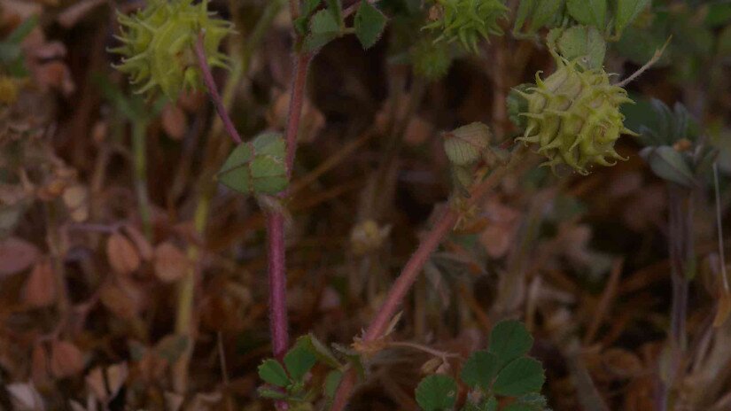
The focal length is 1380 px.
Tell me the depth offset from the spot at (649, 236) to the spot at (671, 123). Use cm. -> -6.2
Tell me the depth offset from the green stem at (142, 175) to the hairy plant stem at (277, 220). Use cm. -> -5.0
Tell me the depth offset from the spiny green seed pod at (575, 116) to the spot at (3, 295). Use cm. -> 6.9
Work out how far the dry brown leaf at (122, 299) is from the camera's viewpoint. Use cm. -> 20.6
